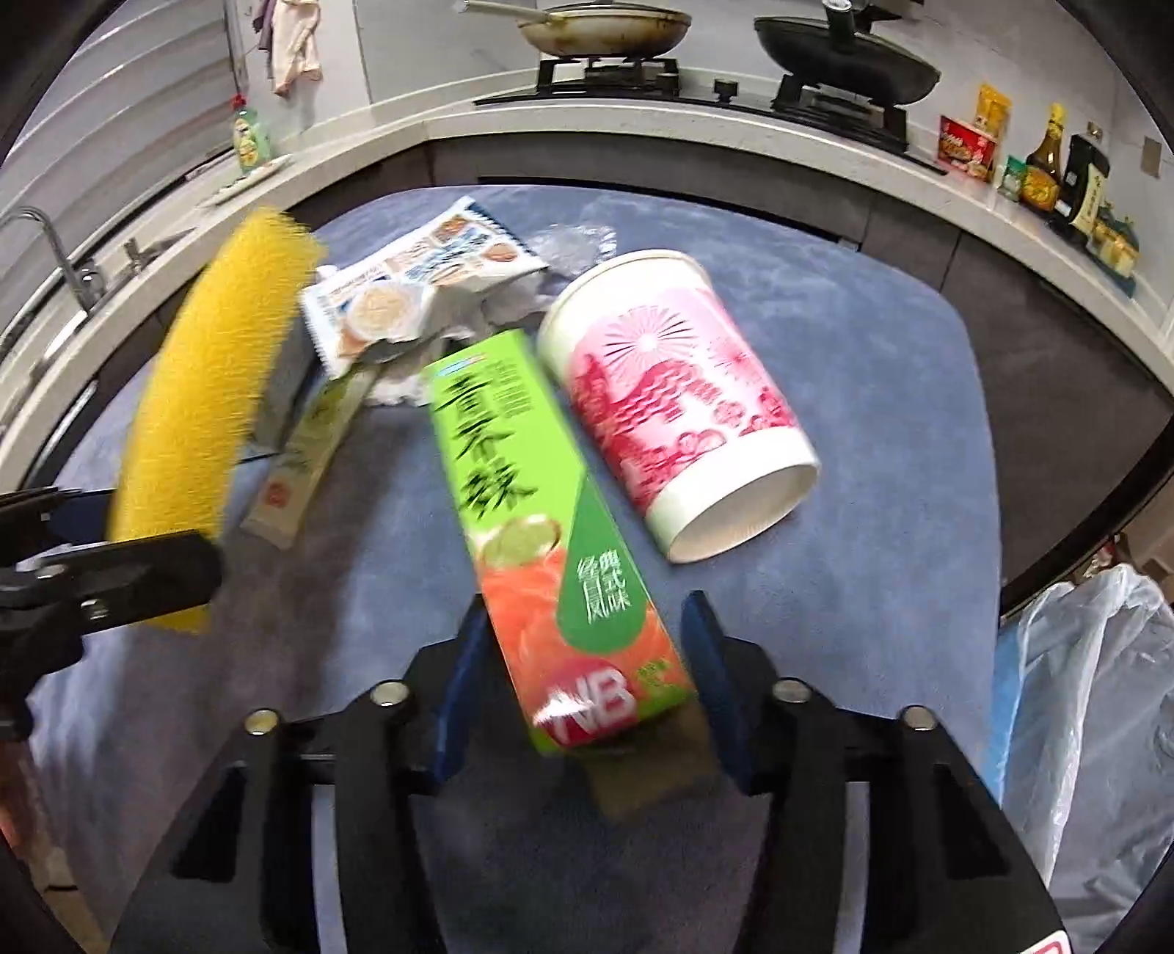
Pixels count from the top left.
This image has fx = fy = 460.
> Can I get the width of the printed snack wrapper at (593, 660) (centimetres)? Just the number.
3.8
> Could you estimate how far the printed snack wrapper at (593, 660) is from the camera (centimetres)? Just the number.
10.0
